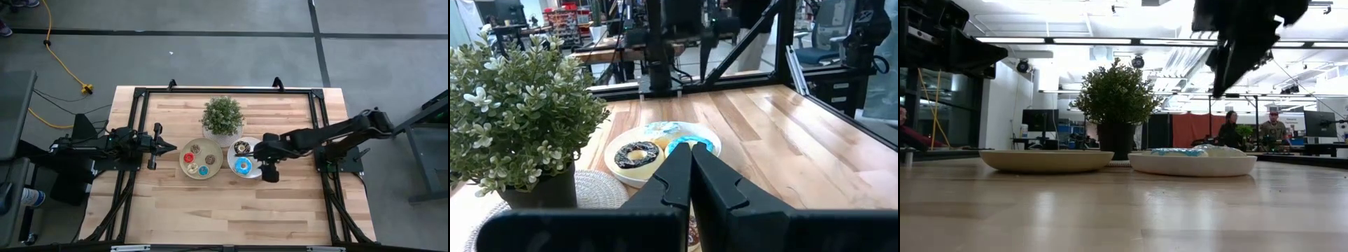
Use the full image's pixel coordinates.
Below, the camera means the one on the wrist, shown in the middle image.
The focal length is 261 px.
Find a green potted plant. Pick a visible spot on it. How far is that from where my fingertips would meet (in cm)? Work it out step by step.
Where the fingertips would meet: at (693, 157), depth ≈ 11.0 cm
Green potted plant: at (506, 118), depth ≈ 21.2 cm
Ahead = object depth − fingertip depth = 21.2 − 11.0 = 10.2 cm
Right of the fingertips ≈ -14.4 cm
Down from the fingertips ≈ -1.4 cm
Straight-line distance = √(ahead² + right² + down²) = √(10.2² + (-14.4)² + (-1.4)²) = 17.7 cm
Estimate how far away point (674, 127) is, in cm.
52.2
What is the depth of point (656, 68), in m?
0.74
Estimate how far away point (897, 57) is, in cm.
204.3
